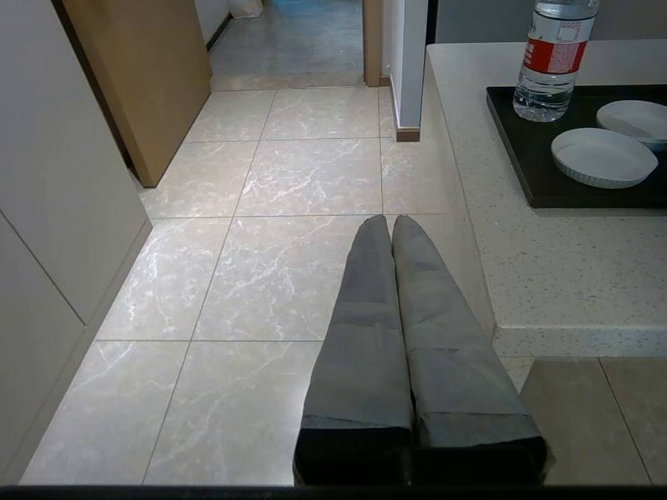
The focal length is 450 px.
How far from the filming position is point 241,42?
3668 millimetres

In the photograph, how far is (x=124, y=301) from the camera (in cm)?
155.5

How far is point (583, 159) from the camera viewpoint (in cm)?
47.5

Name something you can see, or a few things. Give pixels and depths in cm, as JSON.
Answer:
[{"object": "tiled floor", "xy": [291, 173], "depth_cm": 214.6}]

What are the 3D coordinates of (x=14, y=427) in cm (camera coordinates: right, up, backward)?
(-76.4, -42.6, -110.4)

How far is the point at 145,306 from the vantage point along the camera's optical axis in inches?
60.47

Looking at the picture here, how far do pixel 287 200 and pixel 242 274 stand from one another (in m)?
0.476

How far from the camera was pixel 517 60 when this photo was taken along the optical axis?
2.322ft

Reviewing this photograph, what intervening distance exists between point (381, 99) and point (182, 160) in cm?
118.4

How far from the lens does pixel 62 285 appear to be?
129.7cm

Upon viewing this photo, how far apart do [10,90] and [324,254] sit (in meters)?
1.030

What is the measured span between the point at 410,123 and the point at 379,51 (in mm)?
685

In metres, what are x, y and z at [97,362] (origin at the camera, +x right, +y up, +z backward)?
(-0.700, -0.334, -1.368)

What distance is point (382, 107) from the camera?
259.2 centimetres

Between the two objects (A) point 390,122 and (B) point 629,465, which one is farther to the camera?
(A) point 390,122

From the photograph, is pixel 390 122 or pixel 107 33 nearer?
pixel 107 33

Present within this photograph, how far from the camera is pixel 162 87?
219.5 centimetres
